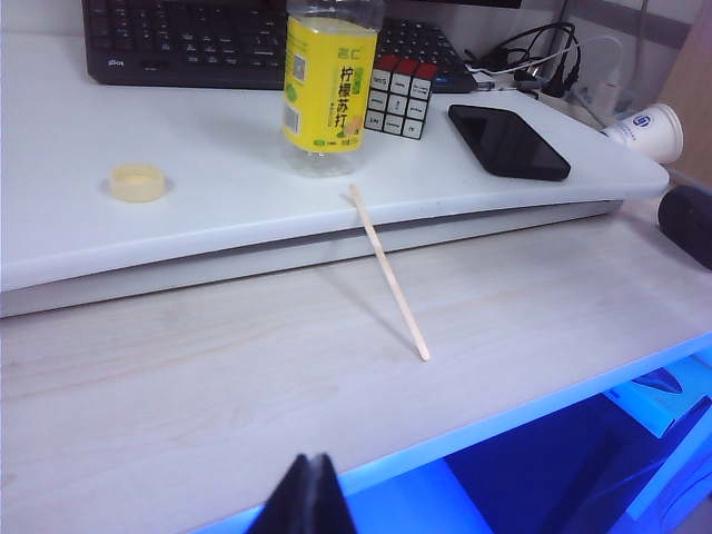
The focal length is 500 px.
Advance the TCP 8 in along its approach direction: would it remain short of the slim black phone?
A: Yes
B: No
A
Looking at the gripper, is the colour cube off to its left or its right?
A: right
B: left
A
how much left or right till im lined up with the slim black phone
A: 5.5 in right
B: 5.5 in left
A
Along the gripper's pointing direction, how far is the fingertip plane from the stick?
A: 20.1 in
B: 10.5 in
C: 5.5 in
B
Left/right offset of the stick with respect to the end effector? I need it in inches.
0.5 in right.
